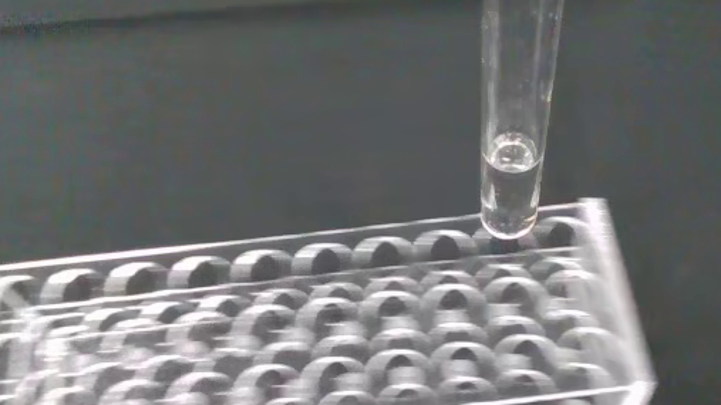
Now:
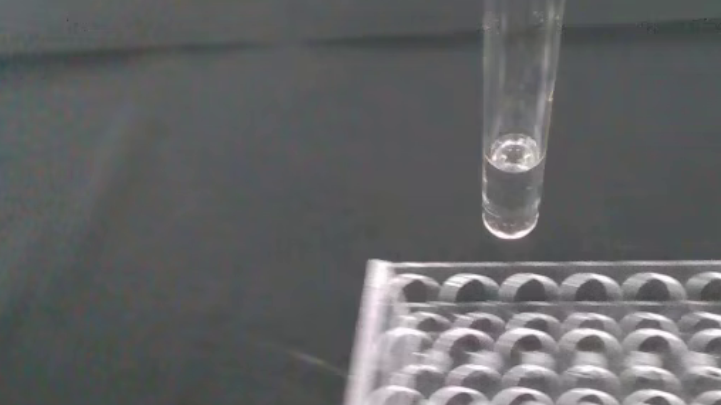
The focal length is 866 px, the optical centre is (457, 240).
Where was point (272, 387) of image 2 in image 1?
out of view
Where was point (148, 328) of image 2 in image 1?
out of view
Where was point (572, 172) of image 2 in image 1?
[206, 142]
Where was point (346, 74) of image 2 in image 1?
out of view
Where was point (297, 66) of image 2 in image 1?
out of view
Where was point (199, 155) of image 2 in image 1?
out of view
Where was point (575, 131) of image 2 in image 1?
[209, 100]
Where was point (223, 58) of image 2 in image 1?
out of view
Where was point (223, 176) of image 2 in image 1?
out of view
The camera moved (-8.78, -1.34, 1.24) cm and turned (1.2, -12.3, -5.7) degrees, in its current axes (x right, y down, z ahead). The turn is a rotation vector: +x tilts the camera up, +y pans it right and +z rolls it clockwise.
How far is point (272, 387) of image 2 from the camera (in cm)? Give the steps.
Same point in image 1: out of view, so can't triangulate
Estimated depth ≈ 41.8 cm
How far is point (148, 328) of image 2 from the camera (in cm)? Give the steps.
Same point in image 1: out of view, so can't triangulate
Estimated depth ≈ 44.4 cm
